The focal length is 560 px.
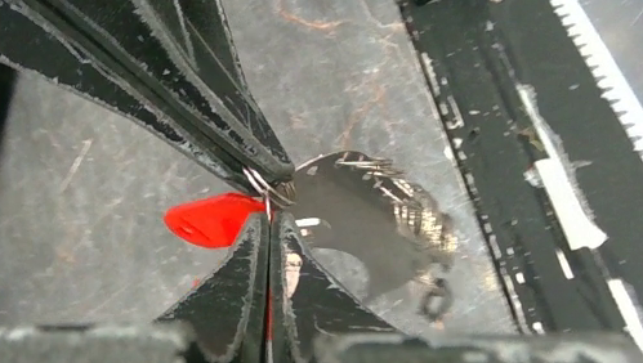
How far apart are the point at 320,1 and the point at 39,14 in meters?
0.48

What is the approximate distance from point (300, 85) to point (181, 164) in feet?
0.47

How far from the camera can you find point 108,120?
61.8 centimetres

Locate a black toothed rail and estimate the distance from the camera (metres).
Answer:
(522, 103), 0.442 metres

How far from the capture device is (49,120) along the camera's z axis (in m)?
0.66

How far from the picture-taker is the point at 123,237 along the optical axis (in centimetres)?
54.3

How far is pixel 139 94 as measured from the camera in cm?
12.8

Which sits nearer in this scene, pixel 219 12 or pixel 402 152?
pixel 219 12

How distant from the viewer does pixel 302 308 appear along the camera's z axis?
0.09 m

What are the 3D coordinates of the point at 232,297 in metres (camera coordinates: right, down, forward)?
(-0.015, 0.019, 0.091)

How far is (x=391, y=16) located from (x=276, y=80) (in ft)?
0.41

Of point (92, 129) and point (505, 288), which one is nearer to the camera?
point (505, 288)

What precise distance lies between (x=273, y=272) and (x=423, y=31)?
43.7 centimetres

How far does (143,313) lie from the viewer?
1.640 ft

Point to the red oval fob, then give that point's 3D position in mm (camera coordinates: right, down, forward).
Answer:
(206, 219), at (-35, 11, 167)

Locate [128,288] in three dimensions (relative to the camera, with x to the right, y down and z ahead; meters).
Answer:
(-0.183, 0.101, 0.517)

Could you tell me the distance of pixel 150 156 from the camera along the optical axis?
0.57 metres

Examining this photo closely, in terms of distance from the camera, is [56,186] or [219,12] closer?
[219,12]

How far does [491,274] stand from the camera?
405 mm
